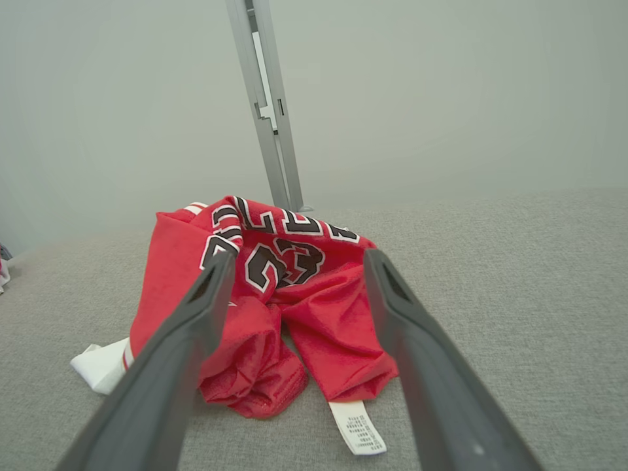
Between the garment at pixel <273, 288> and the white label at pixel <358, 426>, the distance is 10.6 centimeters.
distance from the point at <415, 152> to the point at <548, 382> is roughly 58.8 centimeters
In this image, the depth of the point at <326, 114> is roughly 70.4 centimeters.
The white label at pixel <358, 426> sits 18.9 centimeters from the camera.
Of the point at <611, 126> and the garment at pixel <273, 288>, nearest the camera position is the garment at pixel <273, 288>.
